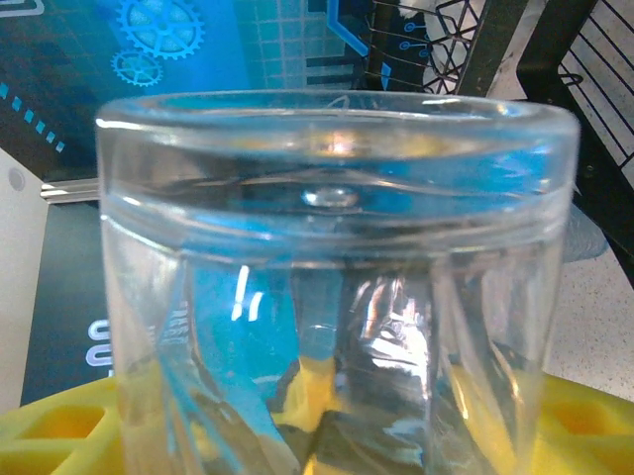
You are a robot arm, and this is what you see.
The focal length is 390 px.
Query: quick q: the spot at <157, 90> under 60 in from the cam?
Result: yes
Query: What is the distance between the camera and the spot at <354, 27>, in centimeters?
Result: 62.1 cm from the camera.
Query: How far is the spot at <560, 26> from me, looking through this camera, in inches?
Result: Its depth is about 15.8 in.
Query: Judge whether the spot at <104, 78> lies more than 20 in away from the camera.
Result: yes
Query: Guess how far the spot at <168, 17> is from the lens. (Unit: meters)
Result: It's 0.574 m away.
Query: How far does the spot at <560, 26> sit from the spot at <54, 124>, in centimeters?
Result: Roughly 84.4 cm in a straight line.
